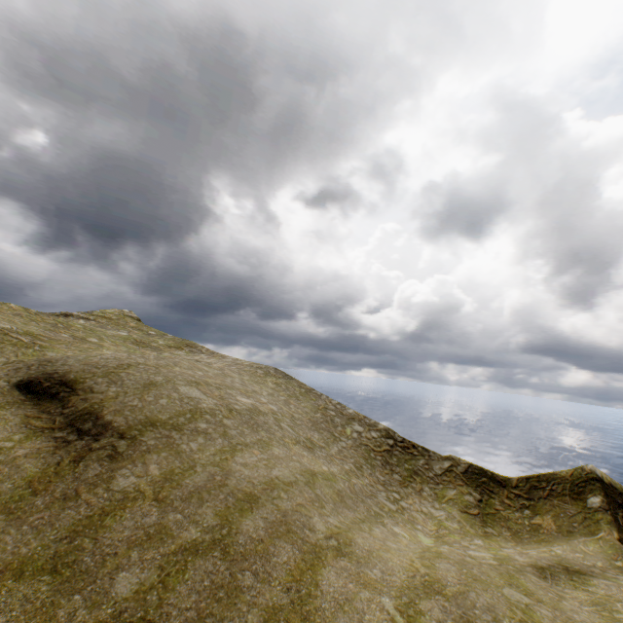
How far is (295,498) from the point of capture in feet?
42.9

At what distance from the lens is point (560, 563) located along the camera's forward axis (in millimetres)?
15922

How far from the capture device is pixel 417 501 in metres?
23.6

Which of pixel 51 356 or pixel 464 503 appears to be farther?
pixel 464 503

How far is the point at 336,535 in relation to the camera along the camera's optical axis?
11.8 metres

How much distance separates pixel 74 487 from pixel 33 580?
10.5 feet

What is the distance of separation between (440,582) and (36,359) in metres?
24.5

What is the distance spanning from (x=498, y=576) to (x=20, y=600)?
49.6 feet

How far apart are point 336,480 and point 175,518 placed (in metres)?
10.6

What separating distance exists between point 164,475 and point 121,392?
665 centimetres

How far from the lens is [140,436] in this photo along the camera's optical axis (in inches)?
540

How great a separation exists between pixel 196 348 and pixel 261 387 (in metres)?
16.9

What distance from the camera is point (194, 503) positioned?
11.1 metres

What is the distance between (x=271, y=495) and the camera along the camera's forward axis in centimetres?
1272

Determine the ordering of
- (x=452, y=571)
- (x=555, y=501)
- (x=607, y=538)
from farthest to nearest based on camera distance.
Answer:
(x=555, y=501) > (x=607, y=538) > (x=452, y=571)

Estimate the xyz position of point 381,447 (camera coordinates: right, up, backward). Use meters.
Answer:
(6.46, -12.60, -28.91)

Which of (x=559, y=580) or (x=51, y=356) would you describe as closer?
(x=559, y=580)

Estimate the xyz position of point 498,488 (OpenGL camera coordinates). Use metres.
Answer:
(15.68, -14.78, -26.06)

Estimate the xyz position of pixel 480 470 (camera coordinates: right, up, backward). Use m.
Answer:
(14.95, -14.09, -27.58)

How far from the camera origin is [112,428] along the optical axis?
1391cm

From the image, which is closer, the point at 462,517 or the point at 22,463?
the point at 22,463

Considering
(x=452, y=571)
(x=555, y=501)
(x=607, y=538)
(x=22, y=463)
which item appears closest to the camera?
(x=452, y=571)

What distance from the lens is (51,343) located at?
80.7ft
